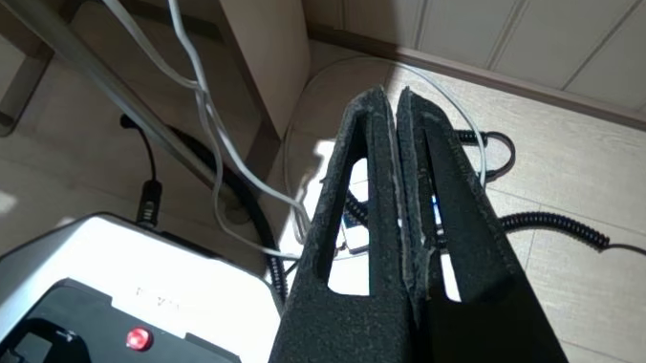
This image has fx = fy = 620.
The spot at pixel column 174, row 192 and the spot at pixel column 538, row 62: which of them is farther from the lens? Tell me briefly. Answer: The spot at pixel column 174, row 192 lies farther out.
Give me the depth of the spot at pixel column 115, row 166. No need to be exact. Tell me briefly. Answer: It's roughly 122 cm from the lens.
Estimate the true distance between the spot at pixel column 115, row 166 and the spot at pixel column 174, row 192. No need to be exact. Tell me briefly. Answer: roughly 13 cm
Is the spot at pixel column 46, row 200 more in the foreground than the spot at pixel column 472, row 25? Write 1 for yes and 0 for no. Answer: 0
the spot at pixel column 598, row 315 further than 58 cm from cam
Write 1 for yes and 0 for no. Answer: 1
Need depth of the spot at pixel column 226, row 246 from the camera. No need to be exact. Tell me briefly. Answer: I'd estimate 117 cm.
